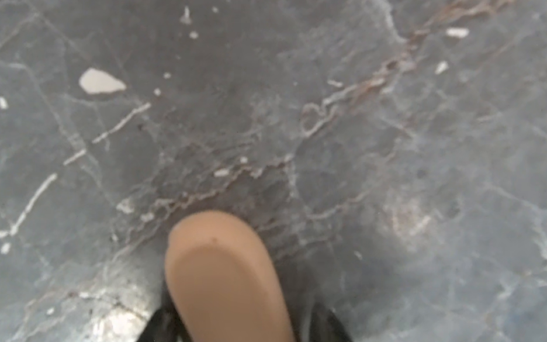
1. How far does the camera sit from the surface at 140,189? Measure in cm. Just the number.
9
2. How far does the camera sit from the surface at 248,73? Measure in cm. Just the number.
8
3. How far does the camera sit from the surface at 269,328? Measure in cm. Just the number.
9
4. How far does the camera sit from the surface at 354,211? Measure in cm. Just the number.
9
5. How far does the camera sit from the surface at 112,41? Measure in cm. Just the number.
8
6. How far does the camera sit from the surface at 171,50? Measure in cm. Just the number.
8
